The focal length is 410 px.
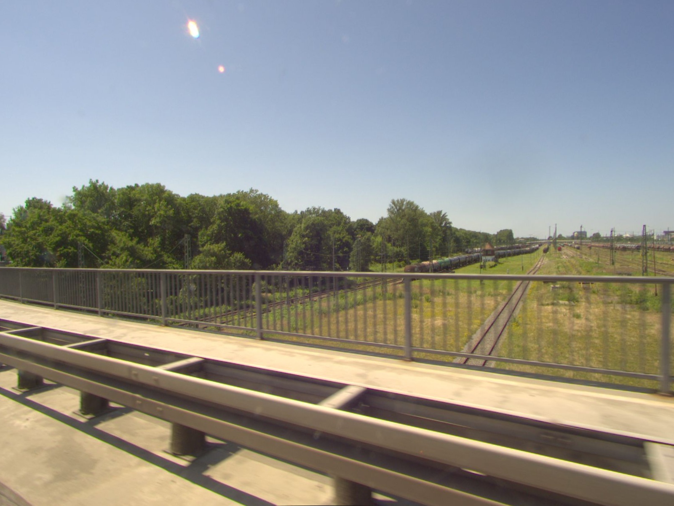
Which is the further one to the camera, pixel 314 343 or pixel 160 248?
pixel 160 248

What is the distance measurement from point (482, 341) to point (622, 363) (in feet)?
40.3

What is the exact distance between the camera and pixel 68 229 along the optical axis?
63.6m

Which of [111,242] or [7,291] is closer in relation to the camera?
[7,291]

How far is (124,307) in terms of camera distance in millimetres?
8120

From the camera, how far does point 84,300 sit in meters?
9.20

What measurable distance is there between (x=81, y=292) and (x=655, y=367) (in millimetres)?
38893

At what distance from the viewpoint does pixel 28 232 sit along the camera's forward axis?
6290cm

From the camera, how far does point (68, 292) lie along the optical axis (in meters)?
9.61

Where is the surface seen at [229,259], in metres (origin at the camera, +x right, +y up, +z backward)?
(-18.66, -1.15, -71.06)

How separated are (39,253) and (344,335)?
4647 centimetres

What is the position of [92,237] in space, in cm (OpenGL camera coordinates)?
(-4366, 265, -7196)

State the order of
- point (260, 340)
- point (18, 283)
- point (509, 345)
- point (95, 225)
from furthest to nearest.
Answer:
point (95, 225)
point (260, 340)
point (509, 345)
point (18, 283)

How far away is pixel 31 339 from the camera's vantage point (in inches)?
168

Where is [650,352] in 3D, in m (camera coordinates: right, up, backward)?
(27.20, -8.31, -36.95)

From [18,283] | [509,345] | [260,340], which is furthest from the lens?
[260,340]

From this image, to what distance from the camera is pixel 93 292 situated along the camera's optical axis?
8752 mm

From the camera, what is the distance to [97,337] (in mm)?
6635

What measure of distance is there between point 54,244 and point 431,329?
186 feet

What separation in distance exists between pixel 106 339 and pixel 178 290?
4.36 ft

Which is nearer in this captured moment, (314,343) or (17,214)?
(314,343)

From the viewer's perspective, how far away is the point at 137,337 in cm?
647

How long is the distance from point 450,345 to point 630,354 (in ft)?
48.3
